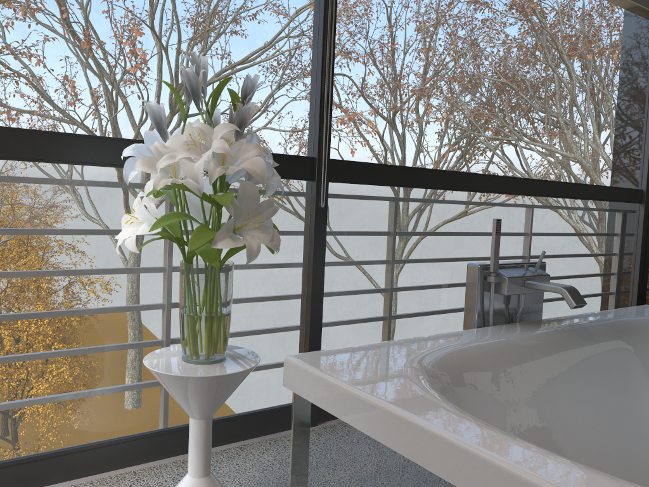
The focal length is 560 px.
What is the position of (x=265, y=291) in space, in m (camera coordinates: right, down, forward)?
(-0.36, 0.33, 3.44)

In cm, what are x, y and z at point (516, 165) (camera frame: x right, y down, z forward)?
(147, -55, 428)

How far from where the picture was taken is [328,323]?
4.87m

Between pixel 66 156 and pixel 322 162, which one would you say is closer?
pixel 66 156

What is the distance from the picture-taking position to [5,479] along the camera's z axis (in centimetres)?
166

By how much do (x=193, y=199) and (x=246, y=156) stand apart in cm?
30

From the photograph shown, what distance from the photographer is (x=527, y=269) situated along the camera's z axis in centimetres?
207

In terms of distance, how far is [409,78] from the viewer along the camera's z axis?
12.9 ft

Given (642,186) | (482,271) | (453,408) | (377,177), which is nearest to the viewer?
(453,408)

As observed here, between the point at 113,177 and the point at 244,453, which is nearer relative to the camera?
the point at 244,453

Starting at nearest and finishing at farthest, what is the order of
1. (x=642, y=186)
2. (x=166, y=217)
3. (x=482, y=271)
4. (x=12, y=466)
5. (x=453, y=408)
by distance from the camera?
(x=453, y=408)
(x=166, y=217)
(x=12, y=466)
(x=482, y=271)
(x=642, y=186)

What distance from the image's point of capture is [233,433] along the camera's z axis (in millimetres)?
2090

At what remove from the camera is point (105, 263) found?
10.8 feet

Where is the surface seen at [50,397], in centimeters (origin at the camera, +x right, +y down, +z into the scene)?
(-240, 140, 492)

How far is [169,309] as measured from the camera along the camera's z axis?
4.90m

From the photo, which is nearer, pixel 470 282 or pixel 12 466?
pixel 12 466

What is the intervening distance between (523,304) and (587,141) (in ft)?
40.5

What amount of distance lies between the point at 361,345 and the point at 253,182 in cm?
56

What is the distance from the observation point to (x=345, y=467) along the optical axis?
6.37 ft

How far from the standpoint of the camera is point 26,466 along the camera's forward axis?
66.6 inches

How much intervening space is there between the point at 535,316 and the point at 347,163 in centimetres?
96

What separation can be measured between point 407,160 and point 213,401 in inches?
105

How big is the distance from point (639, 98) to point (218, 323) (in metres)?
7.40
